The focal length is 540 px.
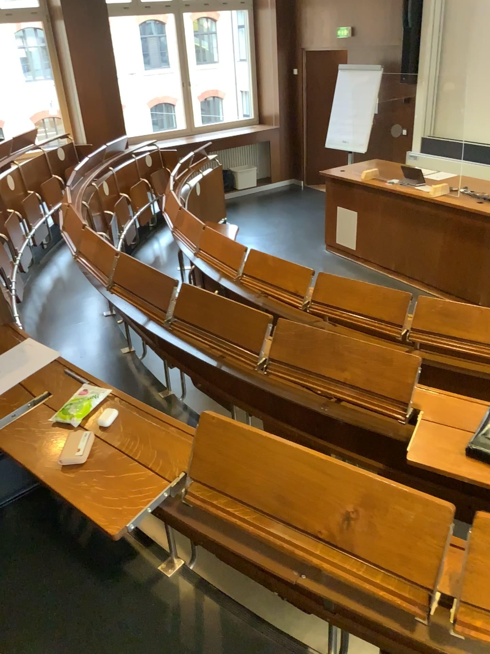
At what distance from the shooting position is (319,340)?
1965 mm

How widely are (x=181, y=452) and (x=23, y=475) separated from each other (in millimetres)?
1353

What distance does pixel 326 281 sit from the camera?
9.36 ft

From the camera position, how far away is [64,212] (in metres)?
4.03

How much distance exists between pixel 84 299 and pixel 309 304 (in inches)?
94.7

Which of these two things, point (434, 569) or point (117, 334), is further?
point (117, 334)

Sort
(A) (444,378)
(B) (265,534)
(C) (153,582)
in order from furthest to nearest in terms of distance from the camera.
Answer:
(A) (444,378)
(C) (153,582)
(B) (265,534)

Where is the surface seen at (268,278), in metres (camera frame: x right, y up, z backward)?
(0.14, 0.24, -3.17)

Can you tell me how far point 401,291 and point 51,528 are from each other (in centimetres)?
189

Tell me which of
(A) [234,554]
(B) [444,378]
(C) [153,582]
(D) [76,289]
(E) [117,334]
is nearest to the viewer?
(A) [234,554]

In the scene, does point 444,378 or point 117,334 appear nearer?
point 444,378

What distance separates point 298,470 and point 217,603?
1.00 meters

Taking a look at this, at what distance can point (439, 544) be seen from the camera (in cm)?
96

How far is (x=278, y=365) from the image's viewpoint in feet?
6.82

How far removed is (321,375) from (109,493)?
932 mm

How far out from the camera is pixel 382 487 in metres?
1.03

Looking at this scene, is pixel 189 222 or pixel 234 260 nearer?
pixel 234 260

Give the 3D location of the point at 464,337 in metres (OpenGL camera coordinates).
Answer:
(0.99, -0.08, -2.45)

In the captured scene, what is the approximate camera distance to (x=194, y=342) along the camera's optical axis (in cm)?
244

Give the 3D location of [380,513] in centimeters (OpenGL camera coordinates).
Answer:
(26, -36, -102)

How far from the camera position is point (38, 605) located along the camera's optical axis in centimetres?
188

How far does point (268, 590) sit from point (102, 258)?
193 centimetres

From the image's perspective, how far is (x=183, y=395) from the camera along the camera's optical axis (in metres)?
3.37
